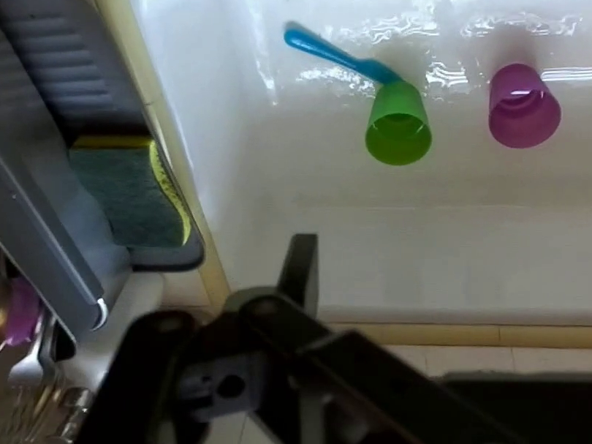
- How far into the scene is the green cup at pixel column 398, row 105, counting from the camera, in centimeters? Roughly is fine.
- About 62 cm from the camera.
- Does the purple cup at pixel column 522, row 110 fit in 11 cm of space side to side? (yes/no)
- Yes.
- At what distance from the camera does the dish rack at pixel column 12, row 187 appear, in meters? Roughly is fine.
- Roughly 0.39 m from the viewpoint.
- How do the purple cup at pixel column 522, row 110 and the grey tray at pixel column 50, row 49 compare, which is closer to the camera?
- That would be the grey tray.
